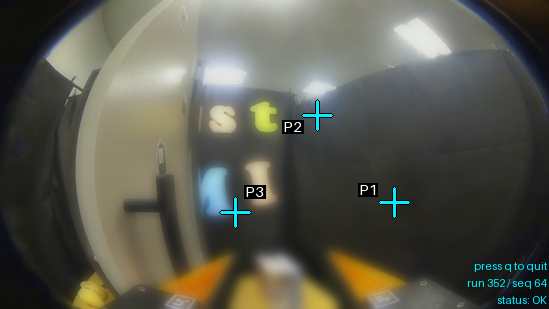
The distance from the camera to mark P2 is 118.5 cm.
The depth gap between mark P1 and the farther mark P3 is 33.3 cm.
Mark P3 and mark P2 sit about 86.0 cm from each other.
